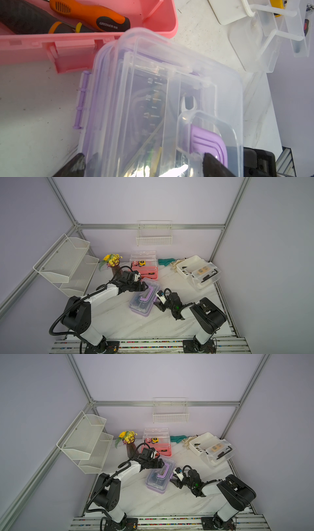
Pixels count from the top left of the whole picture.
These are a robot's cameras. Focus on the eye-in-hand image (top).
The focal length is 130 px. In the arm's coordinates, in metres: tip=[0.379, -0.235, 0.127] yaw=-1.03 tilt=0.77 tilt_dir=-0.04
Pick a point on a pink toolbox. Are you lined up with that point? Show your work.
Pink toolbox: at (65, 46)
Going straight down, the gripper lands at: (111, 135)
Offset right in the picture ~ -0.062 m
Offset up in the picture ~ 0.089 m
Picture right, in the arm's axes = (cos(yaw), sin(yaw)) = (cos(-1.03), sin(-1.03)) = (0.515, -0.857)
Picture up, in the arm's axes = (-sin(yaw), cos(yaw)) = (0.857, 0.515)
Move = offset right * picture right + offset up * picture up = -0.062 * (0.515, -0.857) + 0.089 * (0.857, 0.515) = (0.044, 0.099) m
Target = tip + move = (0.379, -0.235) + (0.044, 0.099) = (0.423, -0.136) m
Length of the move = sqrt(0.044**2 + 0.099**2) = 0.108 m
Lined up (within 0.02 m)? 0.108 >= 0.02, so no
